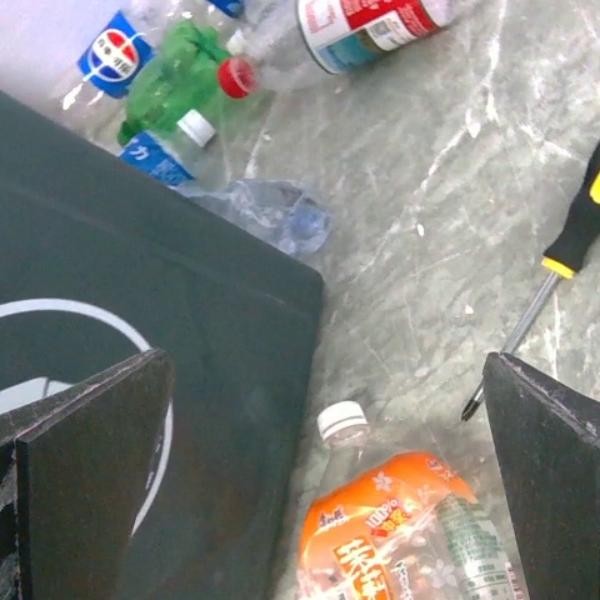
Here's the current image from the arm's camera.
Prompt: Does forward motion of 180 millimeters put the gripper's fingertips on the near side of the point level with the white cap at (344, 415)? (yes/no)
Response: no

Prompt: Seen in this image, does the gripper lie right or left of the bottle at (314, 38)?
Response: right

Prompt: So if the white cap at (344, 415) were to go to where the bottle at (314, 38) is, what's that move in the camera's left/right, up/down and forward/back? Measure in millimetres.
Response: left: 22 millimeters; up: 261 millimeters; forward: 51 millimeters

